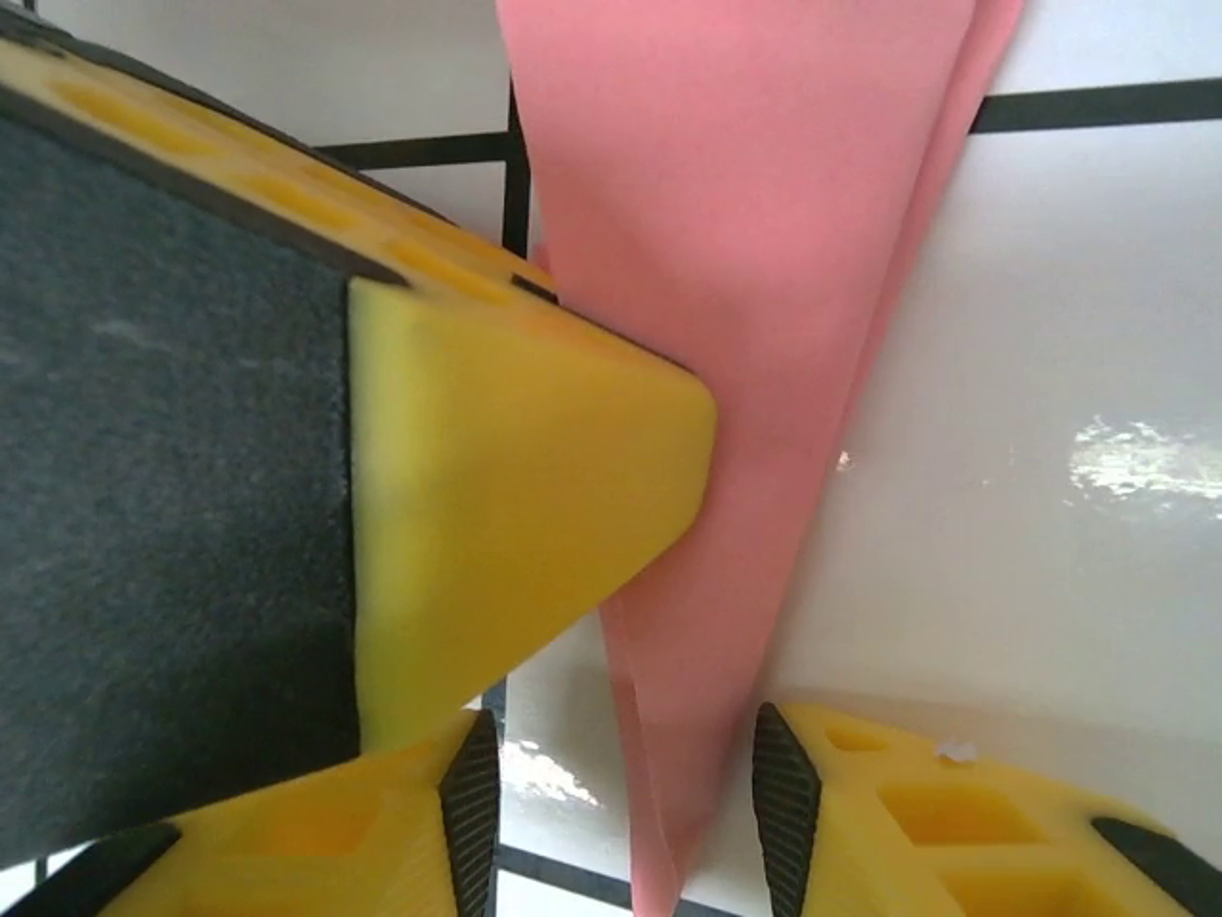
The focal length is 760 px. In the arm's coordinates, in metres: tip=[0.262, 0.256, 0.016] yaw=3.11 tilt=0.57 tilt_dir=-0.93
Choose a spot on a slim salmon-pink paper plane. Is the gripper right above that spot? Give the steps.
Slim salmon-pink paper plane: at (764, 287)
Spot straight below the gripper: (629, 742)
Gap right in the picture ~ 0.019 m
Gap up in the picture ~ 0.053 m
Picture right, in the arm's axes = (cos(yaw), sin(yaw)) = (cos(3.11), sin(3.11)) = (-1.000, 0.032)
Picture up, in the arm's axes = (-sin(yaw), cos(yaw)) = (-0.032, -1.000)
Move = gap right * picture right + gap up * picture up = 0.019 * (-1.000, 0.032) + 0.053 * (-0.032, -1.000) = (-0.021, -0.052) m
Target = tip + move = (0.262, 0.256) + (-0.021, -0.052) = (0.241, 0.204) m
Length of the move = sqrt((-0.021)**2 + (-0.052)**2) = 0.056 m
Lined up (within 0.02 m)? 0.056 >= 0.02, so no
